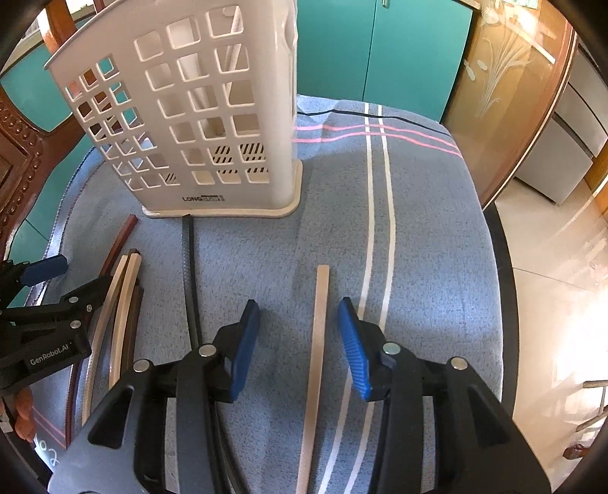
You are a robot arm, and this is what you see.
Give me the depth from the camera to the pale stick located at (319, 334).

11.1 cm

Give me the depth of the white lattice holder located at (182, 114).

8.7 cm

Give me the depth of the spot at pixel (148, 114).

8.3 cm

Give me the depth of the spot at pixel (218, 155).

11.5 cm

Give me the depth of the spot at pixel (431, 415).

8.4 cm

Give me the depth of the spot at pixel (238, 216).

15.2 cm

